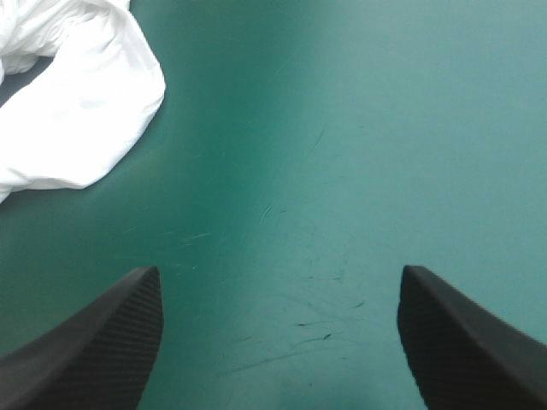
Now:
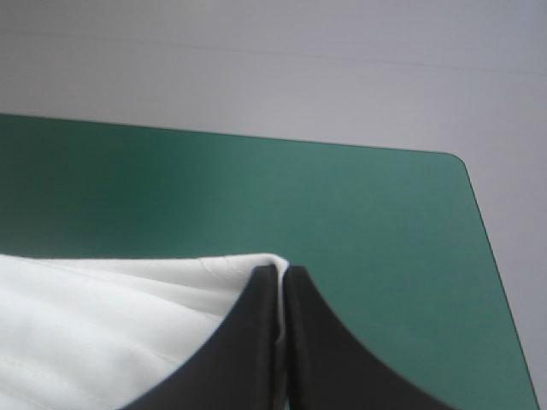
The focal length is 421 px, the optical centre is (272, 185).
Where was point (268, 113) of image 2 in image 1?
out of view
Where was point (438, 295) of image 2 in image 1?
out of view
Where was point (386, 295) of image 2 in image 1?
out of view
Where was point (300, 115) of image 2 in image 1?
out of view
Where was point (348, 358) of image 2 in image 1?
on the gripper
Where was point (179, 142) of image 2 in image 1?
out of view
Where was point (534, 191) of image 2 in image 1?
out of view
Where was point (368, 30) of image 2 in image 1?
out of view
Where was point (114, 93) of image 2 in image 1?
out of view
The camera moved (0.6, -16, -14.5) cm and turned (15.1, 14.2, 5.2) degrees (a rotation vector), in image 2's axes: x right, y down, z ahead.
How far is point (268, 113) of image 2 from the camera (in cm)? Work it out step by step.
Match in image 1: out of view, so can't triangulate
Depth ≈ 85.5 cm
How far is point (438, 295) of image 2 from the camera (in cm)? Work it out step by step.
Match in image 1: out of view, so can't triangulate
Depth ≈ 59.7 cm
